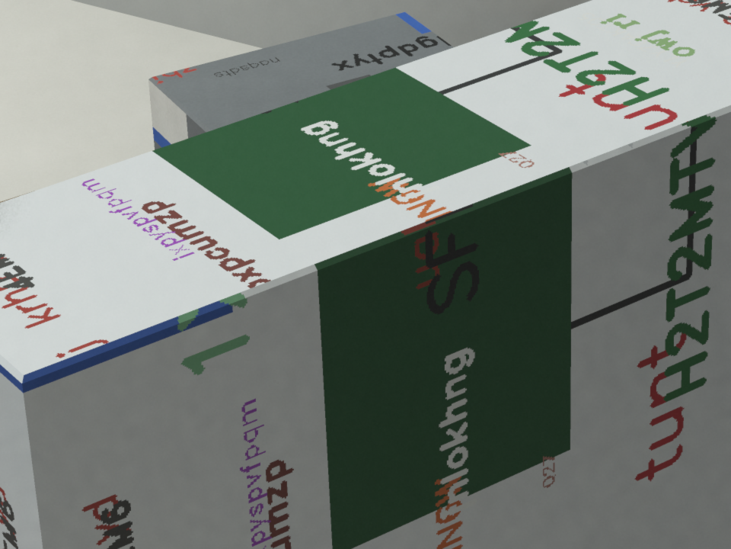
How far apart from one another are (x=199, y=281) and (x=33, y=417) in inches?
1.42

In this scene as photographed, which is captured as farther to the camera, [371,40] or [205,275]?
[371,40]

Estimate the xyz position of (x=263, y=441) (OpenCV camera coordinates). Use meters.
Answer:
(-0.016, 0.027, 0.399)

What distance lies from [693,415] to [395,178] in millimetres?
84

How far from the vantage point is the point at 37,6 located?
964 mm

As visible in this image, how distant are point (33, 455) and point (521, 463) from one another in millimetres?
102

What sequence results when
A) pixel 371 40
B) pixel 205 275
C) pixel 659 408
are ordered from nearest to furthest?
1. pixel 205 275
2. pixel 659 408
3. pixel 371 40

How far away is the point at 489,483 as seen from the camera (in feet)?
1.428

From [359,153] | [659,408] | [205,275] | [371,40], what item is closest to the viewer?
[205,275]

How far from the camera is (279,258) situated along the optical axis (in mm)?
393

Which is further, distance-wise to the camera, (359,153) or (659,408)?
(659,408)

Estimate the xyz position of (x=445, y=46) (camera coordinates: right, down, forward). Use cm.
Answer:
(2.1, -5.8, 63.4)

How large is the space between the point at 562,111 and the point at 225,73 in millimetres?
205

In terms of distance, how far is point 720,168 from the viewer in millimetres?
438

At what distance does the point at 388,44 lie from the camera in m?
0.636

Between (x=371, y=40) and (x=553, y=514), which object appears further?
(x=371, y=40)

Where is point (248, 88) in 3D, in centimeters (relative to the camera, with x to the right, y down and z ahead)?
(-2.9, -4.6, 61.7)

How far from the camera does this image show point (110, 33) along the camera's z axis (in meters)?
0.939

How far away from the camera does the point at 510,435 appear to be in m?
0.433

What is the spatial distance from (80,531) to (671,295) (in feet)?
0.397

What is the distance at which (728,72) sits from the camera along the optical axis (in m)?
0.445

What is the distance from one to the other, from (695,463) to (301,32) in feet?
1.530

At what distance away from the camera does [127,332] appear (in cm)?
37.5
